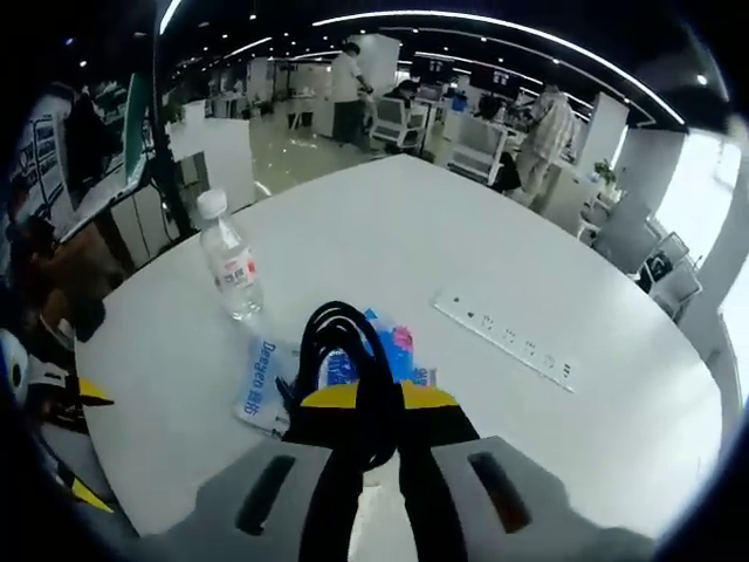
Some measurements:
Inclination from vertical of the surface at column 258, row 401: 78°
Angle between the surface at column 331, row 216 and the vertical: 90°
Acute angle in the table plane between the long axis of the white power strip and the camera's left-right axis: 38°
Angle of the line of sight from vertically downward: 44°
